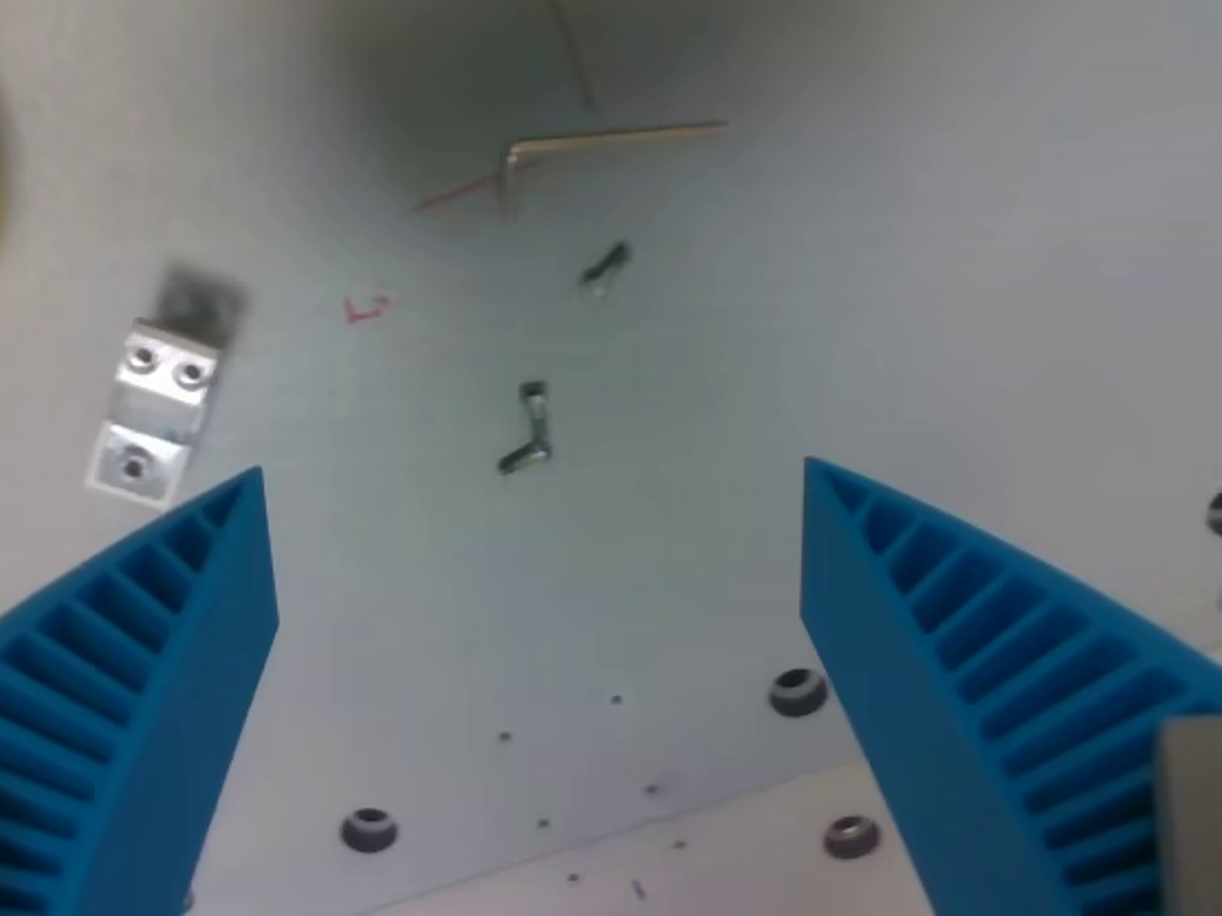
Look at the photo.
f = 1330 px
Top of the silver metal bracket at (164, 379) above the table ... 3 cm.
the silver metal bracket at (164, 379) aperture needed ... 2 cm.
